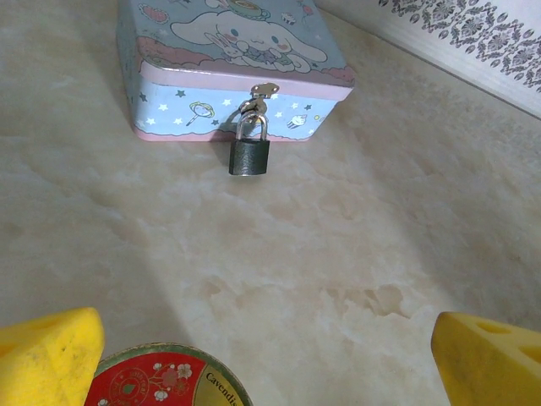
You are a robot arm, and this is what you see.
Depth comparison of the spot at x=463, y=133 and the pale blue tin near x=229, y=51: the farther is the spot at x=463, y=133.
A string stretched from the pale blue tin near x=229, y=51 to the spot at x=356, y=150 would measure 18.3cm.
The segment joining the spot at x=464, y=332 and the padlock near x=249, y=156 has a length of 20.5cm.
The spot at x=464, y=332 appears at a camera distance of 8.0cm.
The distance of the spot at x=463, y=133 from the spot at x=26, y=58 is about 52.5cm.
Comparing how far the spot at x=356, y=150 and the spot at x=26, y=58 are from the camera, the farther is the spot at x=356, y=150.
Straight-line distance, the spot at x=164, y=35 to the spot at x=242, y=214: 13.4cm.
